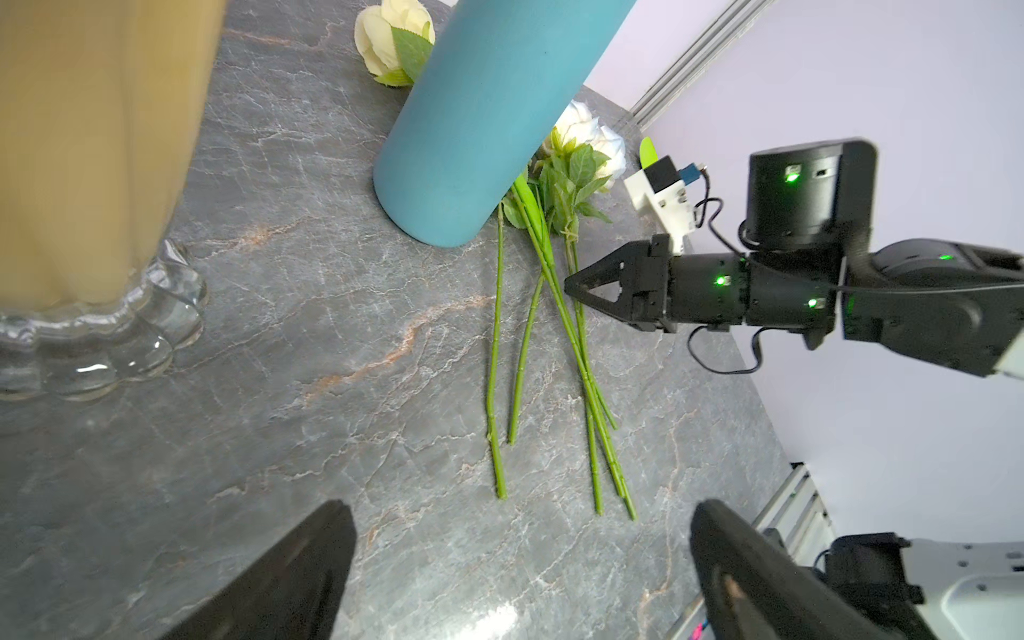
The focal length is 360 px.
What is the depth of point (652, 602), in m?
0.31
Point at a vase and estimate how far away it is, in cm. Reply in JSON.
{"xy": [513, 56], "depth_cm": 19.5}
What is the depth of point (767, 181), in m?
0.23
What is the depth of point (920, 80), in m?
0.50
